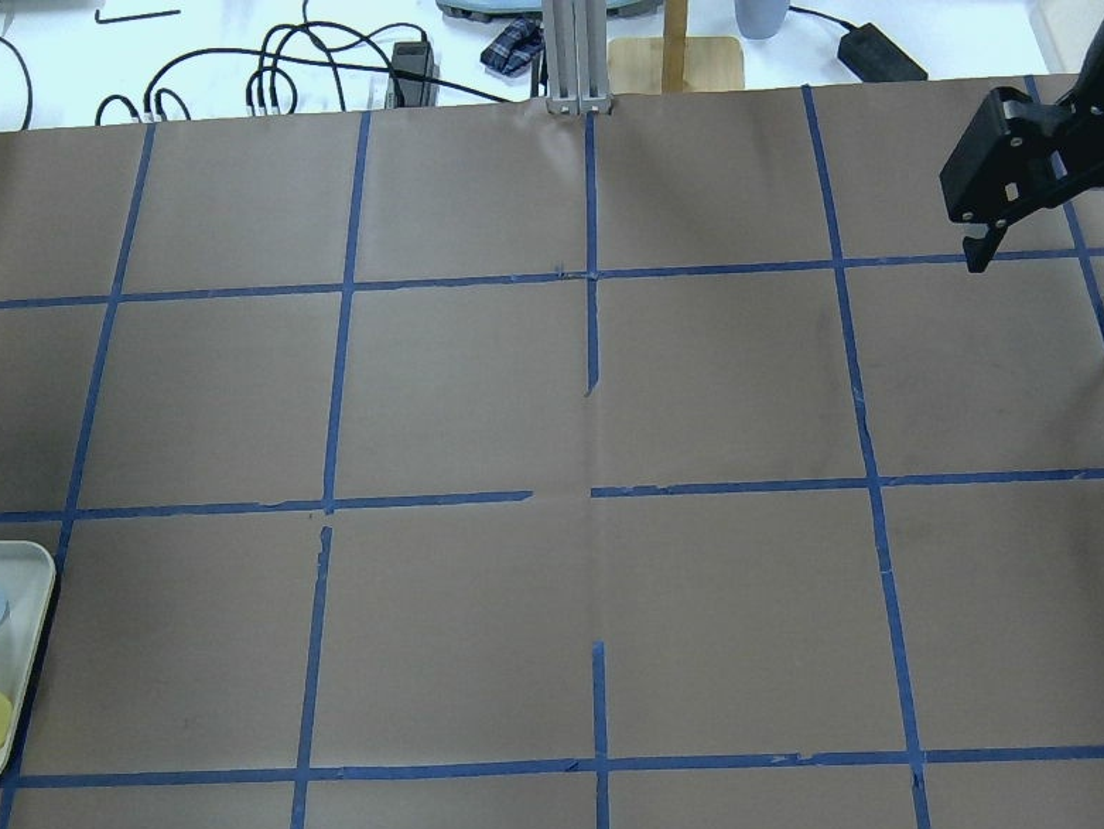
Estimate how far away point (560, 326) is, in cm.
95.6
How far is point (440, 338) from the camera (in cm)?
95.7
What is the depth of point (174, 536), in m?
0.89
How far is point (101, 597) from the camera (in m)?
0.87
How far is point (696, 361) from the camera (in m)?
0.94
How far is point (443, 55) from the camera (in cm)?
122.6
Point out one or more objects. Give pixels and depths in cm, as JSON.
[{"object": "wooden mug tree stand", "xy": [674, 61], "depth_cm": 113.7}, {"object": "blue cup on desk", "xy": [758, 19], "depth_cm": 118.1}]
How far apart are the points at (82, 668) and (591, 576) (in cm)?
44.0
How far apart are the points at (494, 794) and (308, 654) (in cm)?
19.9
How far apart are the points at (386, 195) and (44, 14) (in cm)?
65.0
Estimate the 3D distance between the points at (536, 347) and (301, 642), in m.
0.35
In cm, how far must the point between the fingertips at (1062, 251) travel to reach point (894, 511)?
37.3
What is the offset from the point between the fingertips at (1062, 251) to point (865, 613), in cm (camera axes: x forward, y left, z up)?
30.7, 1.2, -22.2
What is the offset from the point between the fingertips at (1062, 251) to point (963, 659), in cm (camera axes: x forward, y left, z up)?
28.8, -6.2, -25.7
